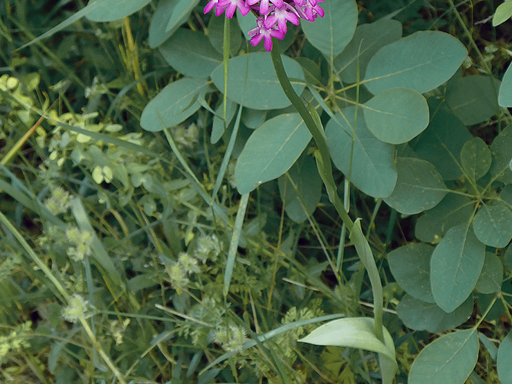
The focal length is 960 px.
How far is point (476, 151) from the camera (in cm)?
41.8
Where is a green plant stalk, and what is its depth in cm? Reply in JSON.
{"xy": [351, 228], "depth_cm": 36.9}
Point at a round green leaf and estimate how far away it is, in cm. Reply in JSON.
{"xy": [416, 62], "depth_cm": 41.2}
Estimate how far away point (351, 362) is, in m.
0.458
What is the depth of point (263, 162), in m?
0.403
